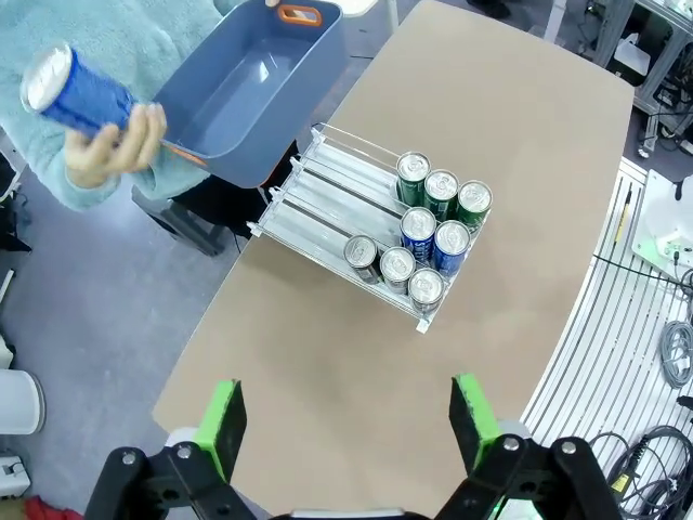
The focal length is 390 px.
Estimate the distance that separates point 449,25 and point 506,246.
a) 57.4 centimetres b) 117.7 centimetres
a) 57.4 centimetres
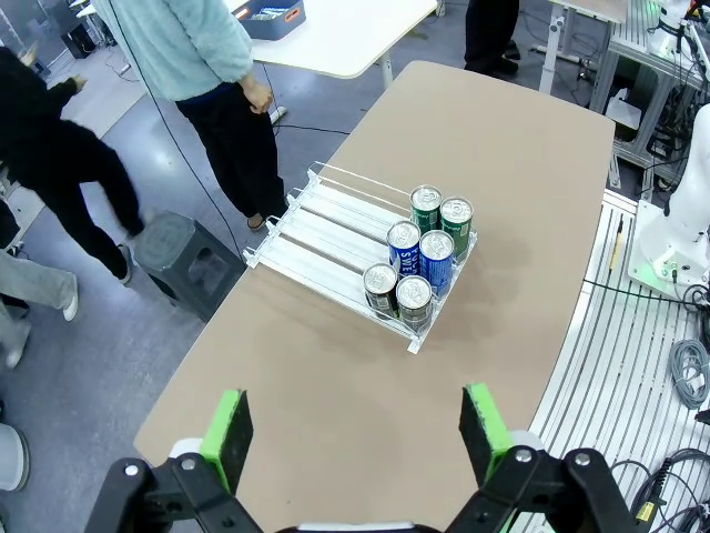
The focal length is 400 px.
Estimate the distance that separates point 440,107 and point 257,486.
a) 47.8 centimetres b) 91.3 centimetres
b) 91.3 centimetres
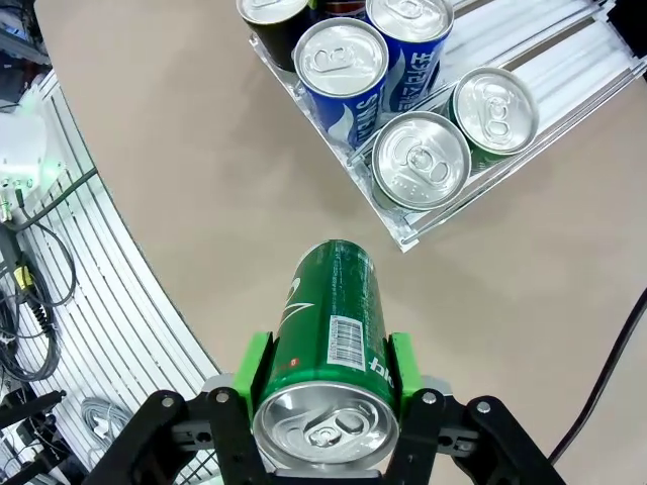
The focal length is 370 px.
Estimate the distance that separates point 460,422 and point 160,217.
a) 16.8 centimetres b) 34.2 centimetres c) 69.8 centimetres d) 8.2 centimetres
b) 34.2 centimetres
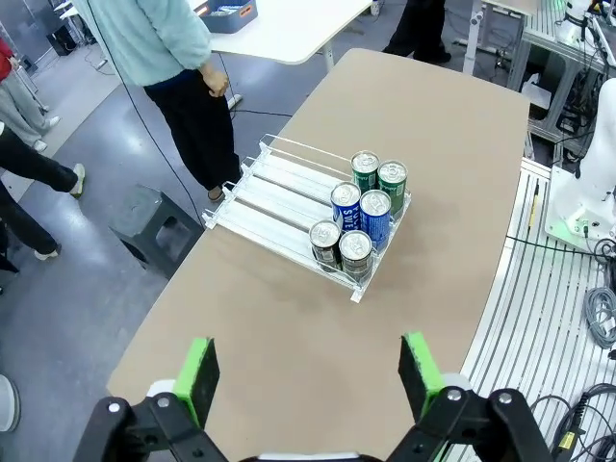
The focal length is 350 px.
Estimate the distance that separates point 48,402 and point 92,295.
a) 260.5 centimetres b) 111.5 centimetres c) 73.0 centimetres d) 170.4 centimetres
c) 73.0 centimetres
